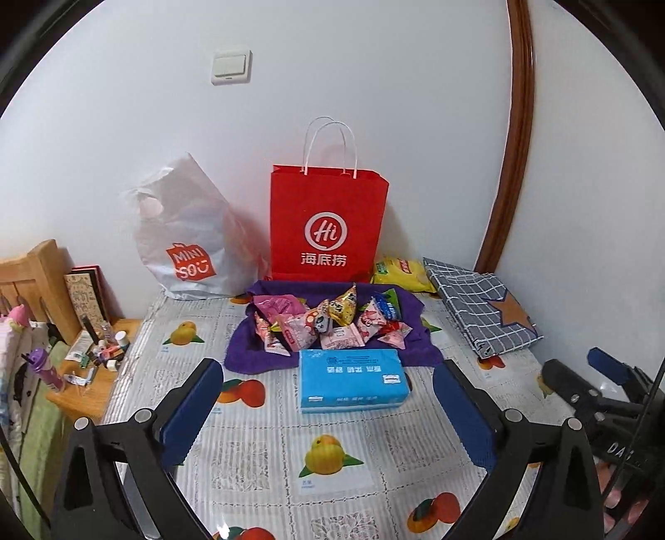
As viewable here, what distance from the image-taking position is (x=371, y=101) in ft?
1.544

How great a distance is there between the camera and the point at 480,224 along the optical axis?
27.53 inches

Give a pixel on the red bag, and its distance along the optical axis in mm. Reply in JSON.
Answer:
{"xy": [328, 224], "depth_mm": 497}

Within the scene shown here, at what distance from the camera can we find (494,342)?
0.458 metres

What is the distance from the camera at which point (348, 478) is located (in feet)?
0.856

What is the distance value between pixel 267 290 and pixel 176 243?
0.222 metres

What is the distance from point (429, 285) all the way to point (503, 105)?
62.0 cm

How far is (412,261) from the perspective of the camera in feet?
2.395

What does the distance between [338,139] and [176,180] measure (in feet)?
1.207

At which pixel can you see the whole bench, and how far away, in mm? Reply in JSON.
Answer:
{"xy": [258, 449], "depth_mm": 286}

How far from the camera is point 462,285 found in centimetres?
65.3

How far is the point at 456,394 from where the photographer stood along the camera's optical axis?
85mm

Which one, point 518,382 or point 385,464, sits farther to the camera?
point 518,382

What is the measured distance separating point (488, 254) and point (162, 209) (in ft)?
2.923

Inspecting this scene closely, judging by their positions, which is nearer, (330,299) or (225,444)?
(225,444)

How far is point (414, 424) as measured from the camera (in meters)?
0.337

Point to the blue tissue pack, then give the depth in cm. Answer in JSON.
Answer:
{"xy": [351, 384], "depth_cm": 33.0}

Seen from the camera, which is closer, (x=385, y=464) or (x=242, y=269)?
(x=385, y=464)

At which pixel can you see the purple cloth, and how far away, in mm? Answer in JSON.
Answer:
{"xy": [245, 353], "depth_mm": 382}

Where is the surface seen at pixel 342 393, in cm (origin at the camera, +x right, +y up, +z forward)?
(1.9, -14.0, 32.0)

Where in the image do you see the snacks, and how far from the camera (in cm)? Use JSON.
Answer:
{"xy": [324, 322], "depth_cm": 42.1}

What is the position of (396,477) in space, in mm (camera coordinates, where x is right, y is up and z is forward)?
(90, -249, 261)
